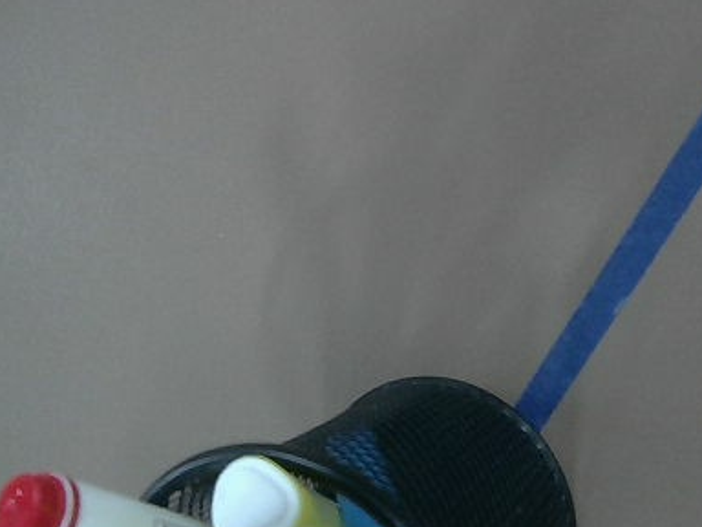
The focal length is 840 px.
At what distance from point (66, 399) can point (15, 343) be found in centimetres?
3.3

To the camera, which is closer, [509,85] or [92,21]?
[509,85]

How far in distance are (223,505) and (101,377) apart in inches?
6.47

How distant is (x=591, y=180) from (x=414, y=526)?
0.364ft

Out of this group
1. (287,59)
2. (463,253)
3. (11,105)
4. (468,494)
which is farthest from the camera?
(11,105)

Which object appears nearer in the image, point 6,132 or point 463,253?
point 463,253

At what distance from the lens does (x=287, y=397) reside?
0.28 meters

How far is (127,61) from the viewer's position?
0.984 feet

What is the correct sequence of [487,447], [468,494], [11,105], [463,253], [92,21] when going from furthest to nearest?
[11,105] → [92,21] → [463,253] → [487,447] → [468,494]

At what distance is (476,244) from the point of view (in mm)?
248

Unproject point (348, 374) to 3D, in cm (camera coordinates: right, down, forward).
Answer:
(-0.1, 3.5, 27.0)

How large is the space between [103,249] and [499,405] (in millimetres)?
156

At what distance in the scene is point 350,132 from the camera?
26.4cm

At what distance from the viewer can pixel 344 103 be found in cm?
26.4

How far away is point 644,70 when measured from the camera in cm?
22.5

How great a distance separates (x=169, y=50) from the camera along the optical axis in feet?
0.96

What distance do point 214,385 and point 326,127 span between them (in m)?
0.10

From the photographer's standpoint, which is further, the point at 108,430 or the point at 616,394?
the point at 108,430

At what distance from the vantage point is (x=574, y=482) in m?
0.24

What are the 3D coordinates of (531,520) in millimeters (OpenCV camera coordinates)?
(46, 65, 216)

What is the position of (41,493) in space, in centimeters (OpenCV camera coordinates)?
(-5.7, 4.2, 15.4)

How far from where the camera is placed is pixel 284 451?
17.5 cm

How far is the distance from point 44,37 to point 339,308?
0.513 feet
